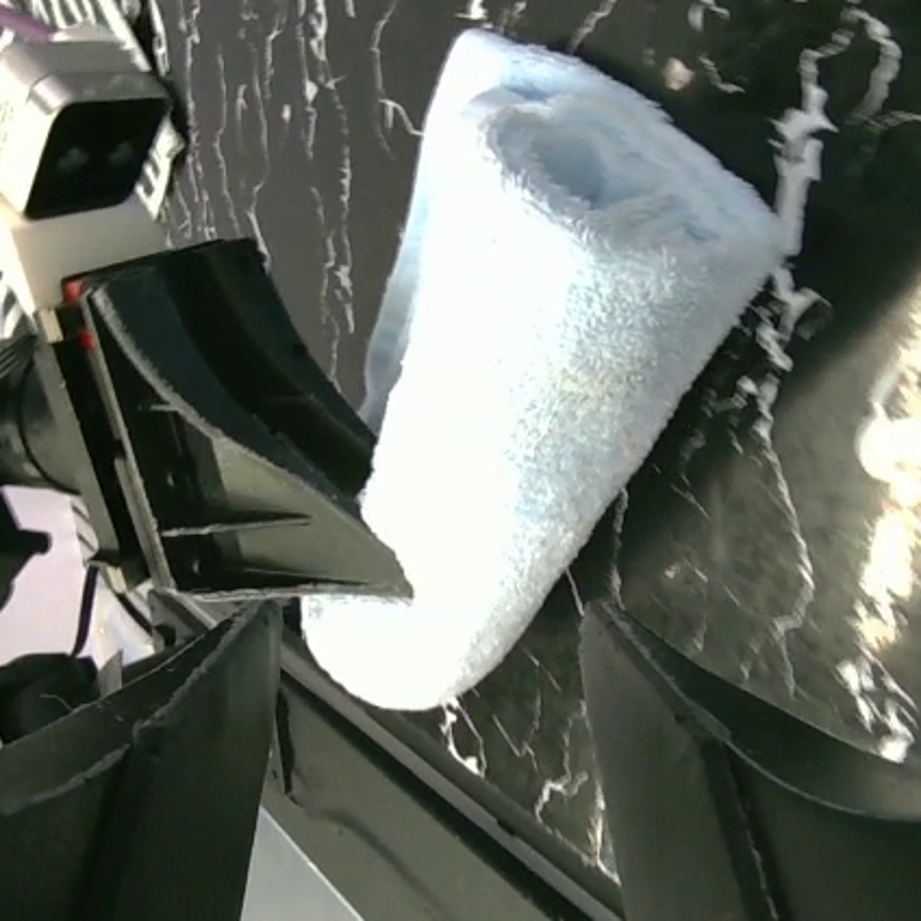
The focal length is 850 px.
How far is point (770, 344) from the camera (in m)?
0.202
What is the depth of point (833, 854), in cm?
5.5
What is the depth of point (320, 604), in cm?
26.6
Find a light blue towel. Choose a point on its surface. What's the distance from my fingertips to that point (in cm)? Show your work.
Where the fingertips would meet: pixel (428, 617), depth: about 14.9 cm
Light blue towel: pixel (583, 259), depth: about 17.0 cm
Forward = object depth - fingertip depth = 17.0 - 14.9 = 2.1 cm
Right of the fingertips: about 3.1 cm
Down from the fingertips: about -6.9 cm
Straight-line distance = sqrt(forward^2 + right^2 + down^2) = sqrt(2.1^2 + 3.1^2 + (-6.9)^2) = 7.9 cm
